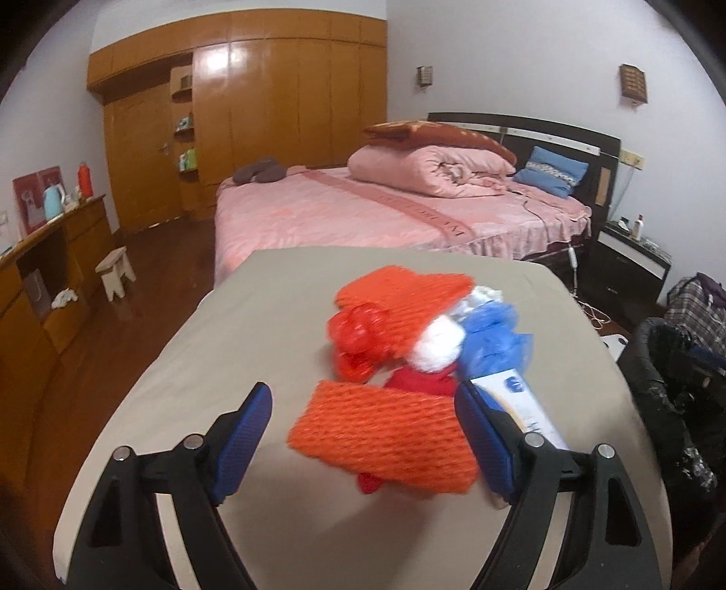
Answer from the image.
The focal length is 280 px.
What depth does the camera see the point at (277, 304) at?

34.2 cm

What depth does the camera see the bed at (386, 213) at?

86.6 cm

What depth does the camera see the point at (368, 258) at?

44.3 cm

